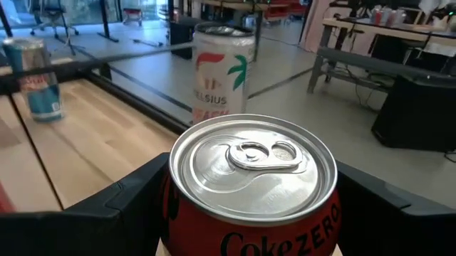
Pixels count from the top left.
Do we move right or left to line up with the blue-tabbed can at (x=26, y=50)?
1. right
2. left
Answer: 2.
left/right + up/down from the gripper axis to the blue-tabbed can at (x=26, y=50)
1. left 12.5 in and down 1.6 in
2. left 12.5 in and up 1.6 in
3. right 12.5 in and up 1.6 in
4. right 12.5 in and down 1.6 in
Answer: 2.
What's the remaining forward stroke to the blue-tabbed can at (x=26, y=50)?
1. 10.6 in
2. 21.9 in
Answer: 1.
